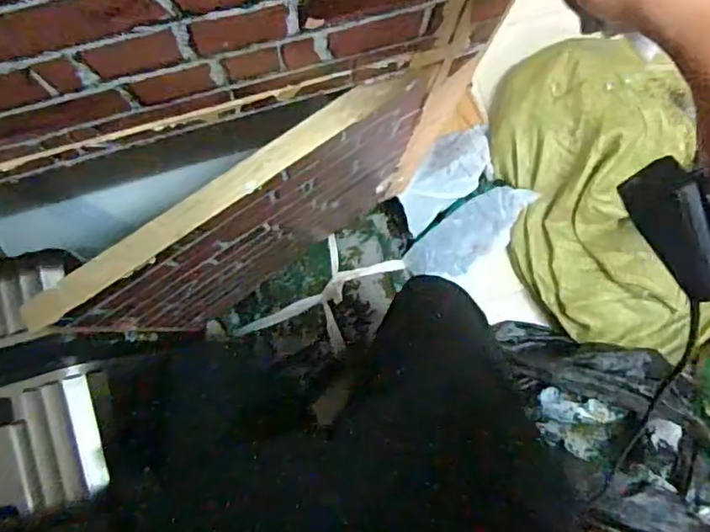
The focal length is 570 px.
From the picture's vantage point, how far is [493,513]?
697 mm

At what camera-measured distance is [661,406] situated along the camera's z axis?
3.404 ft

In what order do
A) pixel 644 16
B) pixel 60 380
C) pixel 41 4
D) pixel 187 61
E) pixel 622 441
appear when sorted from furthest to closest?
pixel 622 441
pixel 60 380
pixel 187 61
pixel 41 4
pixel 644 16

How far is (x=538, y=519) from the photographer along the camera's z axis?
2.226ft

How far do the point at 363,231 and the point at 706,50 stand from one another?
2.873ft

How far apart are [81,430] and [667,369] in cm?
100.0

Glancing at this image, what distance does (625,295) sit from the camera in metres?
1.149

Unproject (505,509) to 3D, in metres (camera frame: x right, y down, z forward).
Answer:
(0.184, 0.299, 0.695)

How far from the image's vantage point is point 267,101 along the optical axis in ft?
1.534

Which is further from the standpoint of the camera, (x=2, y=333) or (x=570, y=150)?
(x=570, y=150)

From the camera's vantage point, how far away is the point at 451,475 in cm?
71.9

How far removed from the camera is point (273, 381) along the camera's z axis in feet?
3.394

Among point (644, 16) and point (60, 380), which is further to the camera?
point (60, 380)

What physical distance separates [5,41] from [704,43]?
1.133 ft

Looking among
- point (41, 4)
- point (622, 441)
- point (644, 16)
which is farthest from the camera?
point (622, 441)

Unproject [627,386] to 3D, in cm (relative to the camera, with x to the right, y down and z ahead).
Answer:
(50.7, 22.4, 105.2)

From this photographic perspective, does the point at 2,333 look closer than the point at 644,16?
No

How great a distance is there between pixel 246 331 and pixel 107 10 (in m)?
0.767

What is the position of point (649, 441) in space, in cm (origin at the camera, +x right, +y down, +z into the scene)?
(52.7, 31.4, 101.5)

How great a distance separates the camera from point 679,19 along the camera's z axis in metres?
0.243

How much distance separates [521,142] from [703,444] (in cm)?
65.9

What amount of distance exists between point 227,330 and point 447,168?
0.533m

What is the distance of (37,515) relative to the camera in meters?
0.588
